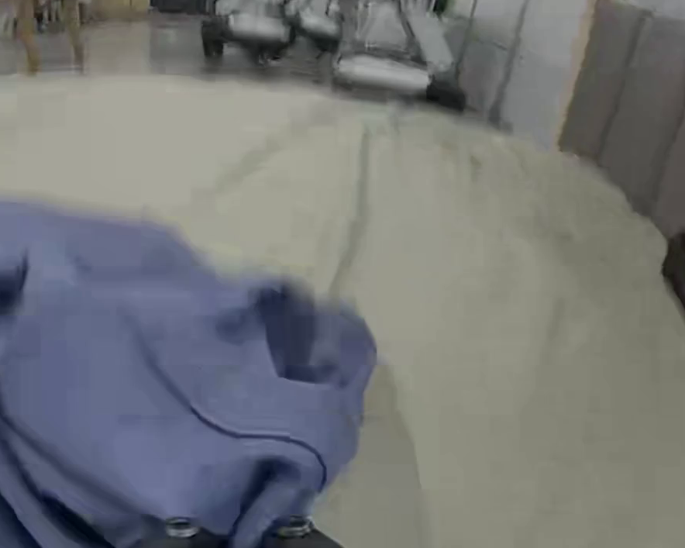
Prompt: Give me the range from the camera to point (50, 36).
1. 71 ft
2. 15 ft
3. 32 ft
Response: 2

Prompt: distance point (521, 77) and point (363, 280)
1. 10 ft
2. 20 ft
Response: 1

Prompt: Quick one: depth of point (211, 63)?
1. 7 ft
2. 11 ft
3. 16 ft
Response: 2

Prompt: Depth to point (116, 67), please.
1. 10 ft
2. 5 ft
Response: 1

